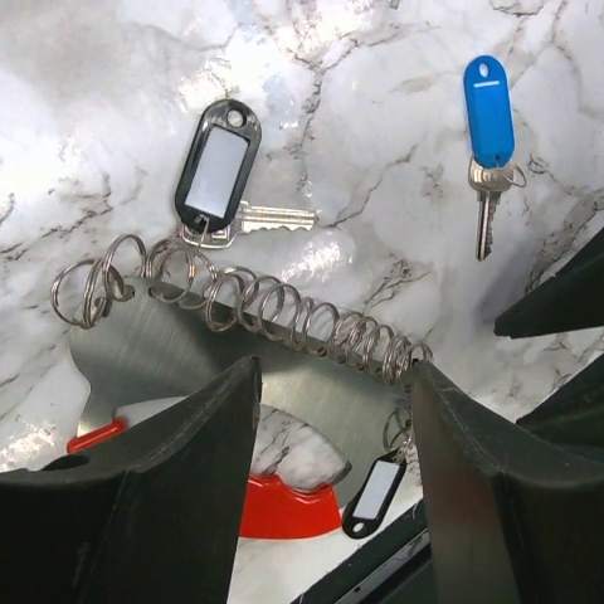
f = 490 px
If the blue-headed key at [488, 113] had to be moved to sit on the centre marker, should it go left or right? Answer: left
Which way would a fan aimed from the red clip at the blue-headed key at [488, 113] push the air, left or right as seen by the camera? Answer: right
